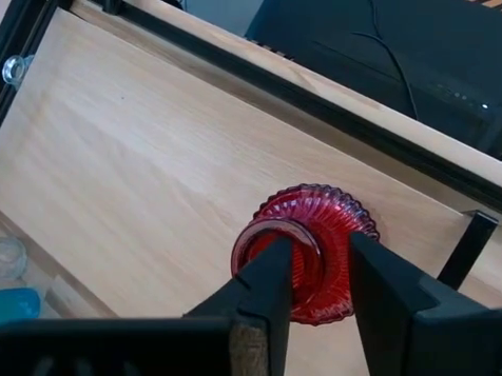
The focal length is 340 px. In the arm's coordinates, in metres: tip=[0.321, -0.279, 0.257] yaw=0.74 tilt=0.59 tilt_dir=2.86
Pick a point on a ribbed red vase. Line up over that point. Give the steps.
Ribbed red vase: pixel (313, 214)
Spot straight below the gripper: (320, 245)
Offset right in the picture ≈ -0.003 m
Offset up in the picture ≈ 0.010 m
Picture right, in the arm's axes = (cos(yaw), sin(yaw)) = (cos(0.74), sin(0.74)) = (0.738, 0.674)
Picture up, in the arm's axes = (-sin(yaw), cos(yaw)) = (-0.674, 0.738)
Move = offset right × picture right + offset up × picture up = -0.003 × (0.738, 0.674) + 0.010 × (-0.674, 0.738) = (-0.009, 0.005) m
Goal = tip + move = (0.321, -0.279) + (-0.009, 0.005) = (0.312, -0.274) m
Distance to move = √((-0.009)² + 0.005²) = 0.010 m
Lined up to begin with (within 0.02 m)? 0.010 < 0.02, so yes
